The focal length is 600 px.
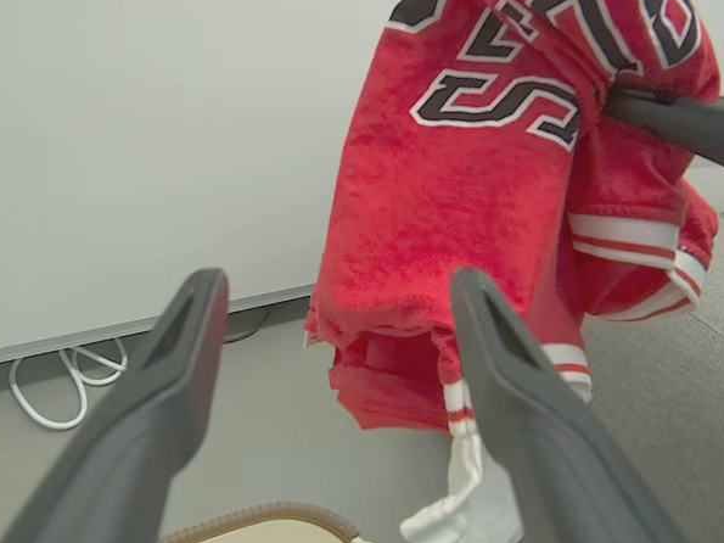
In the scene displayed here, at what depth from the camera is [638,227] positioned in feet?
0.692

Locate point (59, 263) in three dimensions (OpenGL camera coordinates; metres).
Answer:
(-0.331, 0.009, -0.643)

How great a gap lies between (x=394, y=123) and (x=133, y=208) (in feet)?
1.699

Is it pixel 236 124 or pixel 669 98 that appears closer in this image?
pixel 669 98

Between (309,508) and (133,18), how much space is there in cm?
46.6

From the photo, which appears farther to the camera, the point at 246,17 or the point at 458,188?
the point at 246,17

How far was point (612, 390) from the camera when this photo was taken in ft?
1.637

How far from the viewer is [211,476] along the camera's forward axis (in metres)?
0.665

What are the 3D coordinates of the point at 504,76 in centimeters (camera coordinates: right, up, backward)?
(4.7, 6.5, -19.6)

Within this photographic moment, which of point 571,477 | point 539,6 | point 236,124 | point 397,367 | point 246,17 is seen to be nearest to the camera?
point 571,477

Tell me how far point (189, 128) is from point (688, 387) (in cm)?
53.1

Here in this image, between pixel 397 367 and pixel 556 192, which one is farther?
pixel 397 367

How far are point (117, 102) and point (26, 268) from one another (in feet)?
0.674

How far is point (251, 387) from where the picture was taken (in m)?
0.787

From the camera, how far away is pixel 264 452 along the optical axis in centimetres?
70.7

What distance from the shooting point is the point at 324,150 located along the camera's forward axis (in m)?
0.747

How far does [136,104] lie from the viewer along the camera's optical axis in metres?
0.594

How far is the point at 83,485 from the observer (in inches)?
2.61

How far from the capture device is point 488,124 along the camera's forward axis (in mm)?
197

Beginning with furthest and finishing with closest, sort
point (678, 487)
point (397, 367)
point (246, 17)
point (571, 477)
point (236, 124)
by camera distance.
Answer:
point (236, 124) → point (246, 17) → point (678, 487) → point (397, 367) → point (571, 477)

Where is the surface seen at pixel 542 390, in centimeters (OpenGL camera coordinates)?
(2.1, -1.4, -6.9)

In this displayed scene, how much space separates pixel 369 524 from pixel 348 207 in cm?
52.5

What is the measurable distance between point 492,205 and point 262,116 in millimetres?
531
